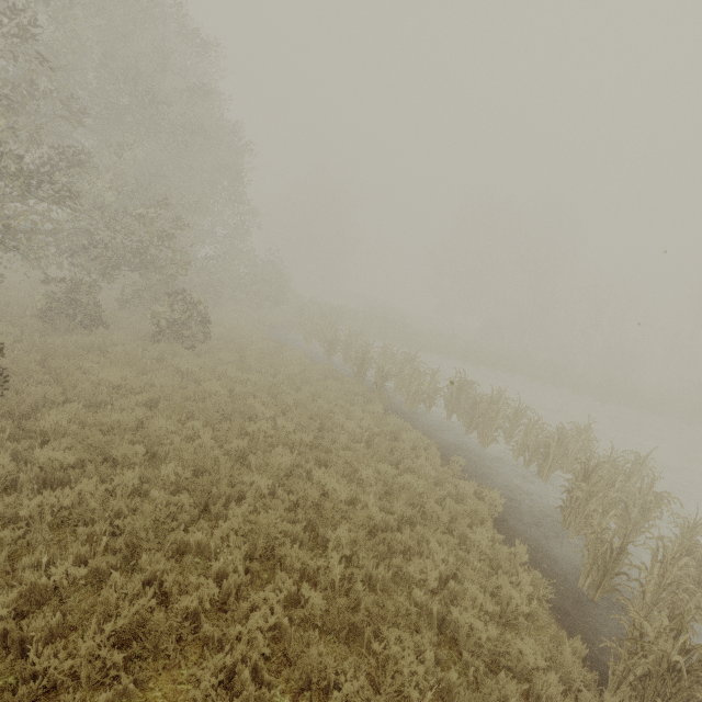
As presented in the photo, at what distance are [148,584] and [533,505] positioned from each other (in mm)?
8938

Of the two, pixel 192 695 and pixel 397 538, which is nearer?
pixel 192 695

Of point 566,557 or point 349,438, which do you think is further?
point 349,438

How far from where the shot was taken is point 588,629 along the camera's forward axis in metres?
5.91

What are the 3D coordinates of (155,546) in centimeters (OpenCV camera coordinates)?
(-271, 271, 486)

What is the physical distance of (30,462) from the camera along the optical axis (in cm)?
654

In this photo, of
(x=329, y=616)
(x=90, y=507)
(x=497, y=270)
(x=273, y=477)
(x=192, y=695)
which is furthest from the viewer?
(x=497, y=270)

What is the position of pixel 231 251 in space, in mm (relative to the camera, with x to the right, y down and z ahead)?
(-7883, -6575, 23250)

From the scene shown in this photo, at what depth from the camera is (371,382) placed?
1647cm

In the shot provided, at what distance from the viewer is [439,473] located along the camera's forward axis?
29.6 feet

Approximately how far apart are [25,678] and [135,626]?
94 centimetres

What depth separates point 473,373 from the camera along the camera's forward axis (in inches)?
951

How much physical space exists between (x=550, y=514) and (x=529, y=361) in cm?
1972

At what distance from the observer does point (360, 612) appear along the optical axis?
4883 millimetres

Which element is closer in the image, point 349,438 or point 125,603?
point 125,603

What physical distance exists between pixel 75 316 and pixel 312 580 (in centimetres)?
1294

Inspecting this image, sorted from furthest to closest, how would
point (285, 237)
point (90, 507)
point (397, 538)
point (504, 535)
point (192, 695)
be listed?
point (285, 237)
point (504, 535)
point (397, 538)
point (90, 507)
point (192, 695)

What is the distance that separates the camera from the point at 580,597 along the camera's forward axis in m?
6.57
